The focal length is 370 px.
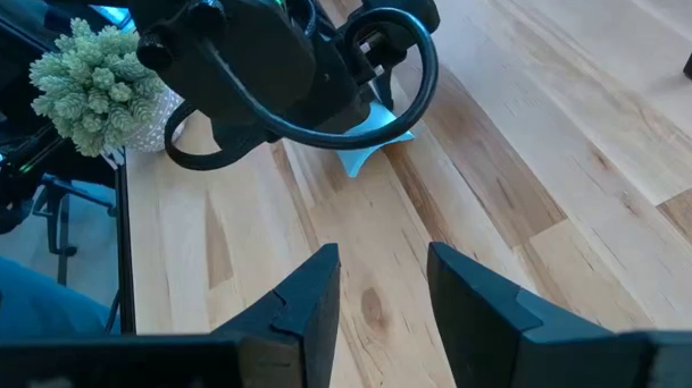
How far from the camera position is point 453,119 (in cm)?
30.6

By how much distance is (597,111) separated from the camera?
25.8 centimetres

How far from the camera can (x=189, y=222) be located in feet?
1.314

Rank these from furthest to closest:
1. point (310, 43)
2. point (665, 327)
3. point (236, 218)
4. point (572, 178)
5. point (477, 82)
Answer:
point (236, 218), point (477, 82), point (572, 178), point (665, 327), point (310, 43)

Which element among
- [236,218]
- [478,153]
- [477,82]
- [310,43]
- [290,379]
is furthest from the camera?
[236,218]

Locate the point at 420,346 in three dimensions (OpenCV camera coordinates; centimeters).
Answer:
(5.2, 10.6, 25.3)

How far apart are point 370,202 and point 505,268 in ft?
0.381

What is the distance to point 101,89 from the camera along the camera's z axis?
37.3 centimetres

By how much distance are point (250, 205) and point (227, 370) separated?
13.56 inches

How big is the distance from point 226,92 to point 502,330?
0.140 m

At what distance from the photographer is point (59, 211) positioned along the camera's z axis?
207.7cm

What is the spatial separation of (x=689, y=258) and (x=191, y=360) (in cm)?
27.4

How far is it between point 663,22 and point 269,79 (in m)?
0.289

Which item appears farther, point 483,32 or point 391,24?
point 483,32

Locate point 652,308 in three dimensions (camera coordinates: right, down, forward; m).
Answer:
(0.176, 0.066, 0.206)

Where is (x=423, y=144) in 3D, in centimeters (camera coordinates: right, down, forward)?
(6.5, -4.2, 31.0)

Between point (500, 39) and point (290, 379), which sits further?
point (500, 39)

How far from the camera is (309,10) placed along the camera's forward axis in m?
0.165

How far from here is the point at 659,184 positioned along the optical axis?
0.226 metres

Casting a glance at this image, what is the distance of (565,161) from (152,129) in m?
0.416

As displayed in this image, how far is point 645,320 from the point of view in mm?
205

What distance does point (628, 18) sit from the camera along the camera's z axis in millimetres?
272

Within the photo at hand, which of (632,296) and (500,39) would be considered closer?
(632,296)
